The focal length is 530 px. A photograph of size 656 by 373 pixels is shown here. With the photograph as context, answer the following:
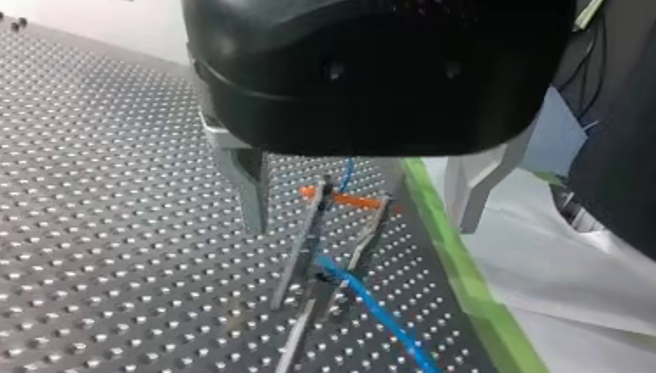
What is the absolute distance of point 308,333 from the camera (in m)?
0.227

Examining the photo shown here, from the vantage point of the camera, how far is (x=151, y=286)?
35.9cm

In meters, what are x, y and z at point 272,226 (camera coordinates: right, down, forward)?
(-0.050, 0.036, 0.476)

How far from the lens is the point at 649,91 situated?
75.3 centimetres

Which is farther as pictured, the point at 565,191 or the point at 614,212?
the point at 565,191

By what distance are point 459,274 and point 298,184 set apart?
18.8 centimetres

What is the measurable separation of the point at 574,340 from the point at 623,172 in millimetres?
406

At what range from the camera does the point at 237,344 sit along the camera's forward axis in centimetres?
33.9

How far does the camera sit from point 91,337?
30.7 centimetres

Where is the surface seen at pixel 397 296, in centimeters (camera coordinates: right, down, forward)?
(5.9, 9.3, 44.5)

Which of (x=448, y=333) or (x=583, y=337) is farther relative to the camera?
(x=583, y=337)

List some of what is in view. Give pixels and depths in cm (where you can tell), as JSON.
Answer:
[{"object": "forked clip", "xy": [312, 239], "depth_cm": 20.2}, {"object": "orange band", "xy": [352, 200]}, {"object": "blue cable", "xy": [382, 317]}]

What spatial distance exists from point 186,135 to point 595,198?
2.048 ft

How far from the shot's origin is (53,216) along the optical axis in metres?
0.390

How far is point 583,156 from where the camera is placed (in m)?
0.906

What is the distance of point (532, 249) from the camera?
2.105 feet

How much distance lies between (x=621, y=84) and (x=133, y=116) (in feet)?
2.312

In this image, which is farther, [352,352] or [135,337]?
[352,352]
